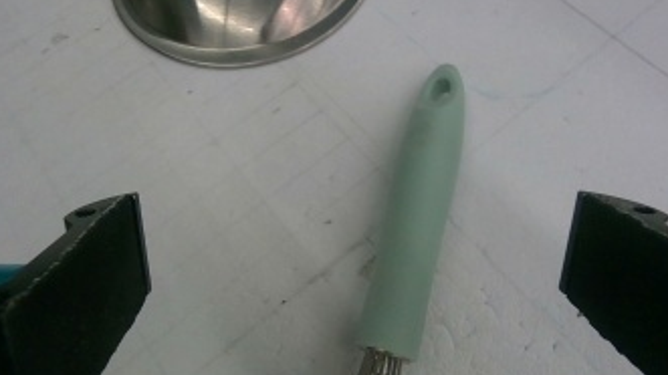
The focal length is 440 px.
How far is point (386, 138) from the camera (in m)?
0.197
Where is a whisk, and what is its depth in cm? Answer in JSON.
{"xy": [430, 156], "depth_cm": 17.3}
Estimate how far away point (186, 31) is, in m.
0.217
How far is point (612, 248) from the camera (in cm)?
8.0
